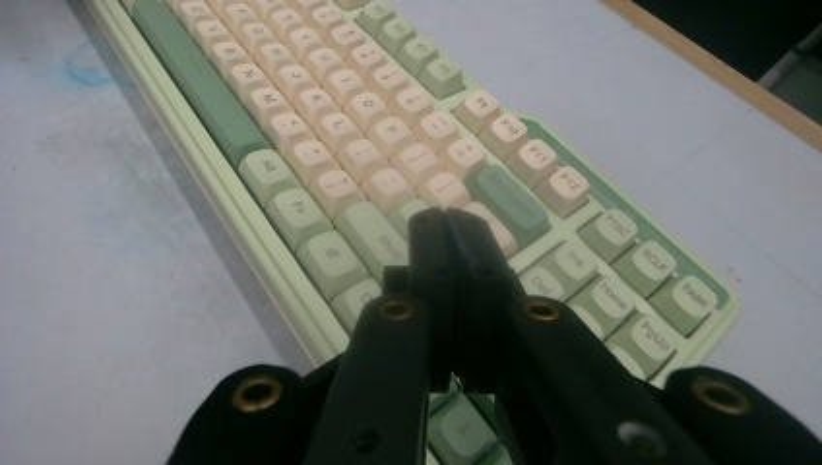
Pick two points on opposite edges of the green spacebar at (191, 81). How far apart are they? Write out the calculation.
Physical span ≈ 1.7 cm
Opposite edges: (181, 90), (211, 68)
Span in the image = √((211 - 181)² + (90 - 68)²) = 37 px
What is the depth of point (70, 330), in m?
0.145
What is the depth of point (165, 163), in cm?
19.2
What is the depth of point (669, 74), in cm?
33.8
